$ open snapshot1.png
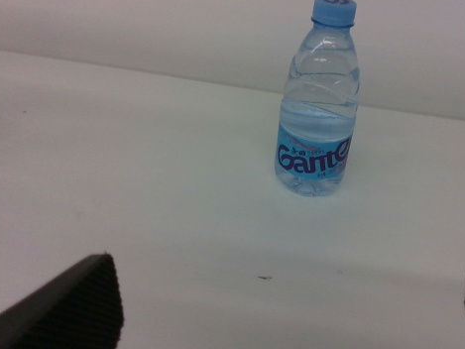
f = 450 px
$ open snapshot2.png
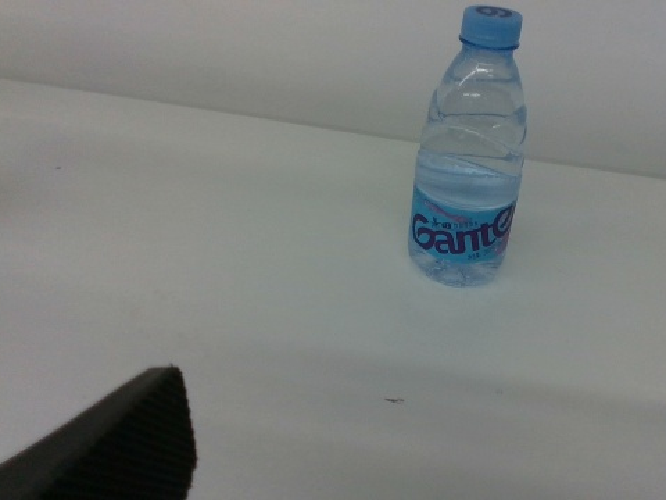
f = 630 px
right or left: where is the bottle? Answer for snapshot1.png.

right

